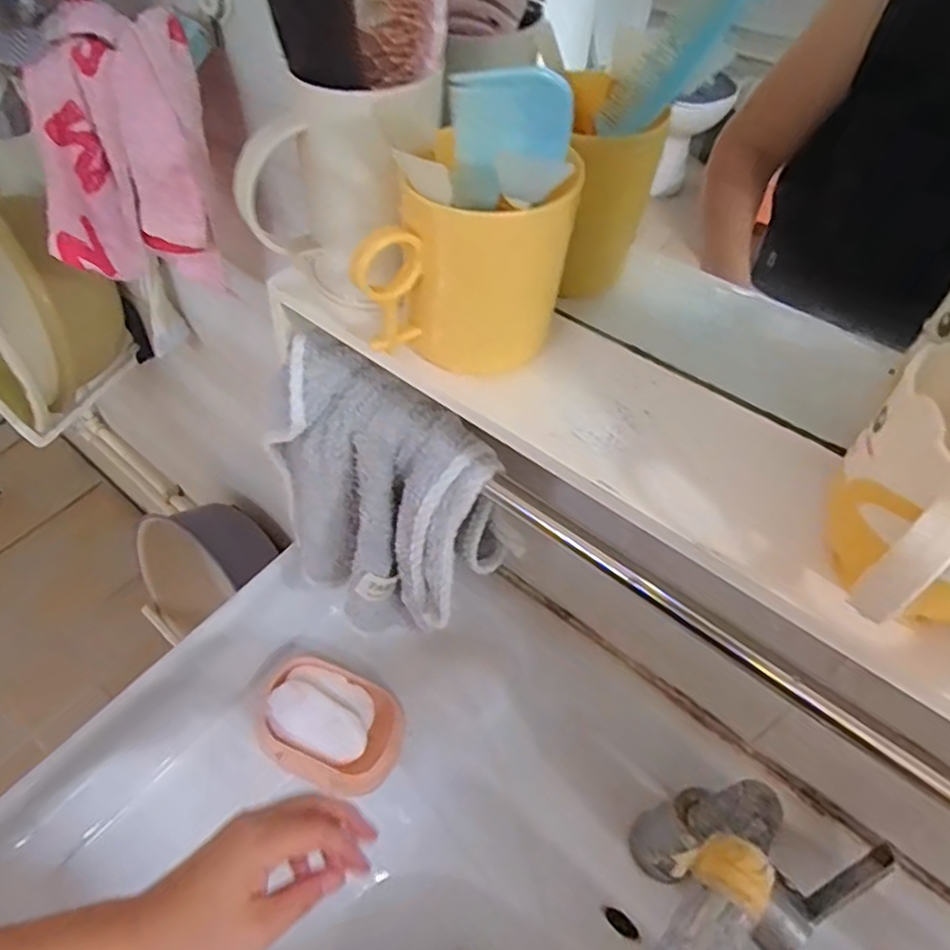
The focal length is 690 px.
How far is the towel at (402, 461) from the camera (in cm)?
50.4
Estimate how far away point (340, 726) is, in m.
0.584
